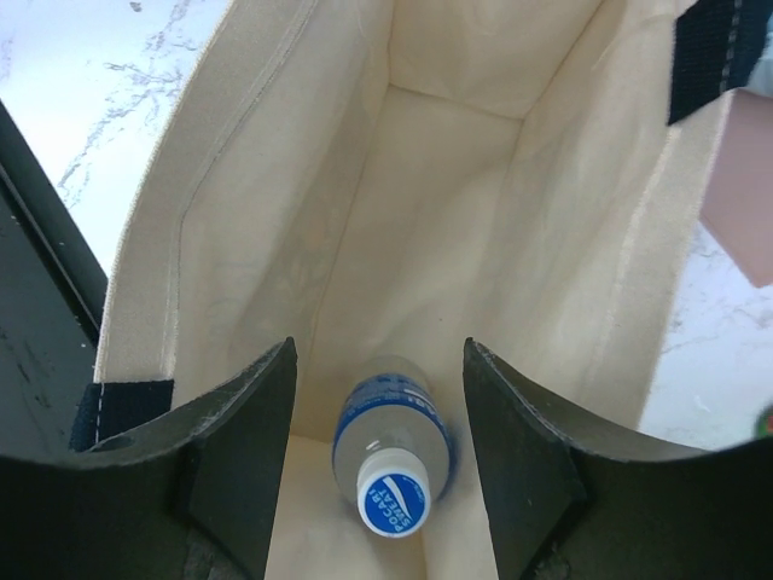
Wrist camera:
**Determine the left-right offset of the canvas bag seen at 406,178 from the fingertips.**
2.2 centimetres right

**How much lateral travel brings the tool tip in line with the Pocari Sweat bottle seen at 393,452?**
0.6 centimetres right

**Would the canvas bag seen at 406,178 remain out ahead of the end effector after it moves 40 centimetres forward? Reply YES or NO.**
NO

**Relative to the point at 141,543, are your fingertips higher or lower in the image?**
higher

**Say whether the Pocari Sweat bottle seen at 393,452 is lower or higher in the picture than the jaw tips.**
lower

